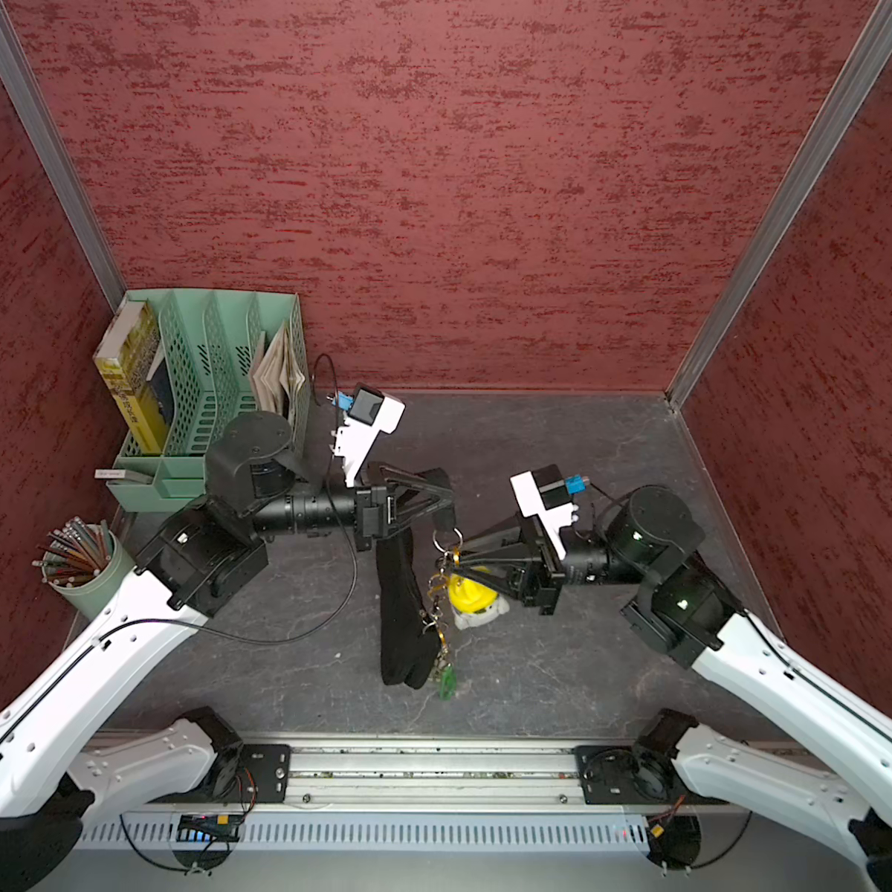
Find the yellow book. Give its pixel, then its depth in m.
(123, 359), 0.922 m
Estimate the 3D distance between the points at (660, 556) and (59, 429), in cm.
91.0
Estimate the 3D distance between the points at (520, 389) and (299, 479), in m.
0.857
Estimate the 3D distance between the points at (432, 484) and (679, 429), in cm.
93.8
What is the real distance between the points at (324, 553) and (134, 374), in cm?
46.8
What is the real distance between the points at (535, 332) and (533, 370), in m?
0.110
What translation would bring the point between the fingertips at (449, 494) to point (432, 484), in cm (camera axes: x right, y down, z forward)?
-1.7, -1.1, -1.1
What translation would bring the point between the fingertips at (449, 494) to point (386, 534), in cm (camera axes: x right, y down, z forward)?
-6.3, 3.7, -2.3
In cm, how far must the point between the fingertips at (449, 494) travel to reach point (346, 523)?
10.9
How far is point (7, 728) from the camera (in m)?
0.391
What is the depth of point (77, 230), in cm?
93.5
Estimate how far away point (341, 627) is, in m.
0.888
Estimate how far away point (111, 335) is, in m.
0.938
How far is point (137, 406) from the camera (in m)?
0.986
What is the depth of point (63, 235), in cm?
90.9
